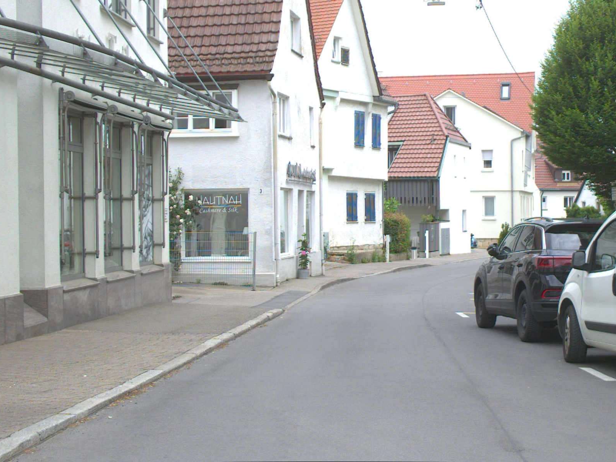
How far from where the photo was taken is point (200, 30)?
32.2m

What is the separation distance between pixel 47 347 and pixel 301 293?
47.0 feet

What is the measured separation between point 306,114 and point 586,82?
48.6 ft

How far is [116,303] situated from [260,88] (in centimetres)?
1208

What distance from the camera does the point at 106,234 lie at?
19.4m

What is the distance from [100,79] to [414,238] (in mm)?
38558

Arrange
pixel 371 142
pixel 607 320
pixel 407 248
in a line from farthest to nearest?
pixel 407 248 → pixel 371 142 → pixel 607 320

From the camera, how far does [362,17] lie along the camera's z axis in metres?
47.2

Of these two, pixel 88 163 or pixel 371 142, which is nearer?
pixel 88 163

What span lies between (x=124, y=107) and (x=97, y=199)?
180 cm

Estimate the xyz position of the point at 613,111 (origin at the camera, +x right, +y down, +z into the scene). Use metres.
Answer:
(10.35, -4.02, 44.58)

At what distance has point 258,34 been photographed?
31.8 metres

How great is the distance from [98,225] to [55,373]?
674cm

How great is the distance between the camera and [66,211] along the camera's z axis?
57.3 feet

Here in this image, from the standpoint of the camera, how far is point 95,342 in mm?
16111

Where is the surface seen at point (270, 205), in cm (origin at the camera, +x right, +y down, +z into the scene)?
(-87, -60, 3096)

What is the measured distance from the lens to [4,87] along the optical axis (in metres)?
15.1

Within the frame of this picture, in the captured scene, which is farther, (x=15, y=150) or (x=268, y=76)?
(x=268, y=76)

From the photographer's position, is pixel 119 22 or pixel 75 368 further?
pixel 119 22

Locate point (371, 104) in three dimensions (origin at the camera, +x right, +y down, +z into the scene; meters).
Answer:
(2.35, -4.64, 48.80)

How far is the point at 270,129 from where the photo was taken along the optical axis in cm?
3098

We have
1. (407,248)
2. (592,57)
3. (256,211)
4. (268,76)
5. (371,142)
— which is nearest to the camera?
(268,76)

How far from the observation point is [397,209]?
181 feet
